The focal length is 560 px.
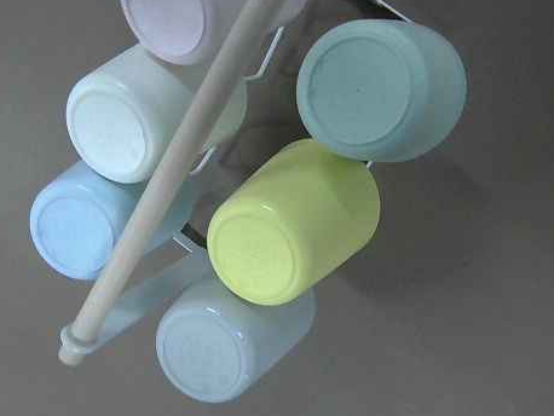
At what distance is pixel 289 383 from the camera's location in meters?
0.454

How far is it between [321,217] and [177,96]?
9.2cm

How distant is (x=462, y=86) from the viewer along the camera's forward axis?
0.940 feet

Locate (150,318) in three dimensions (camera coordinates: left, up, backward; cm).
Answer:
(10.9, -9.6, -48.5)

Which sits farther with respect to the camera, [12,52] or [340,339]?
[12,52]

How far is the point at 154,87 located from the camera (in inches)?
10.72

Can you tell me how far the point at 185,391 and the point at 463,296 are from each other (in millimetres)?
210

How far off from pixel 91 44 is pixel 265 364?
30.2cm

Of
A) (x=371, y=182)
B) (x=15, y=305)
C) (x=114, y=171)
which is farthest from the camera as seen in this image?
(x=15, y=305)

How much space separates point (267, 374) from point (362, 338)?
8.8 cm

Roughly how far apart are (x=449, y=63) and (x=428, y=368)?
24.0cm

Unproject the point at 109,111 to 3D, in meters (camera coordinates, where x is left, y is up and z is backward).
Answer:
(0.081, 0.046, -0.273)

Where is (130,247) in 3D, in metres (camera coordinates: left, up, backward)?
(0.070, -0.019, -0.269)

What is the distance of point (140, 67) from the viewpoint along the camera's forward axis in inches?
10.87

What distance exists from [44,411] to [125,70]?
1.343 ft

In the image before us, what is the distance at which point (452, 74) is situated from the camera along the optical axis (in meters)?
0.268

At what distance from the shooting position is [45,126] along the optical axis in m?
0.480

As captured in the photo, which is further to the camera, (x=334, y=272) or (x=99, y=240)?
(x=334, y=272)

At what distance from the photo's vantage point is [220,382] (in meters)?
0.286

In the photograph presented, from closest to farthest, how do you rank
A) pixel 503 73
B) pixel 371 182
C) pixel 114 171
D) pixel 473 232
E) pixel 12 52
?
1. pixel 114 171
2. pixel 371 182
3. pixel 503 73
4. pixel 473 232
5. pixel 12 52

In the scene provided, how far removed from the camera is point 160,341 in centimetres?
29.3

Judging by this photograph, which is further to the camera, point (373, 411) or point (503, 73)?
point (373, 411)

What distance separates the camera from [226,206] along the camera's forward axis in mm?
268
